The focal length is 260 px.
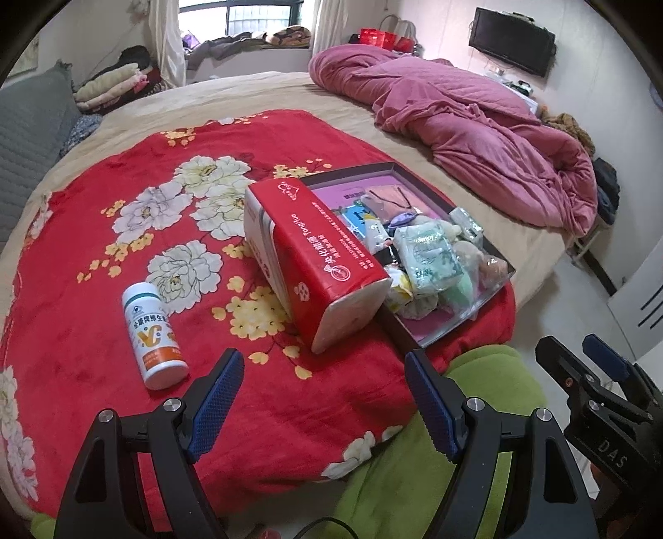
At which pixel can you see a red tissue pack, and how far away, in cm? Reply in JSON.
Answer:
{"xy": [315, 265], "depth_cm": 20.4}

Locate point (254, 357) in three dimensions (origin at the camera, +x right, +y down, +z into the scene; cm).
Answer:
(-7.0, 7.0, 23.1)

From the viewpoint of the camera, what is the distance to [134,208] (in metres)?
0.353

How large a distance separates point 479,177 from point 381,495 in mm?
594

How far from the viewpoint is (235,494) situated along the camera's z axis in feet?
0.519

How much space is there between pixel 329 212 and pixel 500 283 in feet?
0.794

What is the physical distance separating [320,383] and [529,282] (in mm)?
451

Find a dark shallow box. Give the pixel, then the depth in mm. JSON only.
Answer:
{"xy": [352, 169], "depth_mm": 413}

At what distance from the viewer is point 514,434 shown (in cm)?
5.8

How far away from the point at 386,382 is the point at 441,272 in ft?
0.392

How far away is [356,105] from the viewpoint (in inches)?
32.35

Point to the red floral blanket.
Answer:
(104, 265)

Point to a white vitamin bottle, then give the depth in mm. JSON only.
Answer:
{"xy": [151, 336], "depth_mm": 193}

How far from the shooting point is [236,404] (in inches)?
7.70

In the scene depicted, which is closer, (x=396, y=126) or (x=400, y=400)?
(x=400, y=400)

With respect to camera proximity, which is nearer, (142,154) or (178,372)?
(178,372)

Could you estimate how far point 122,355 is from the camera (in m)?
0.204

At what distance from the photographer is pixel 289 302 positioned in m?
0.240

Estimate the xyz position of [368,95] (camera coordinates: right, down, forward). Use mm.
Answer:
(154, -696, 751)

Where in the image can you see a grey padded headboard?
(29, 124)

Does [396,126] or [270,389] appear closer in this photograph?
[270,389]

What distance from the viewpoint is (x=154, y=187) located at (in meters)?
0.387
